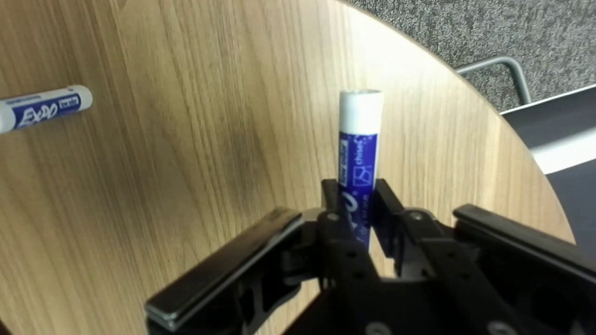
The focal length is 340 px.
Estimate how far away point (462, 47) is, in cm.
95.8
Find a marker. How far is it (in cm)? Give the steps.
Position in the image: (28, 110)
Edge pixels: (41, 92), (47, 119)
Apparent size = √((47 - 41)² + (119 - 92)²) = 28 px
Physical size ≈ 1.6 cm
Distance from the camera = focal length · physical size / apparent size = 340 · 1.6 / 28 = 19.4 cm
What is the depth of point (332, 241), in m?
0.110
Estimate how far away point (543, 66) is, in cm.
99.3
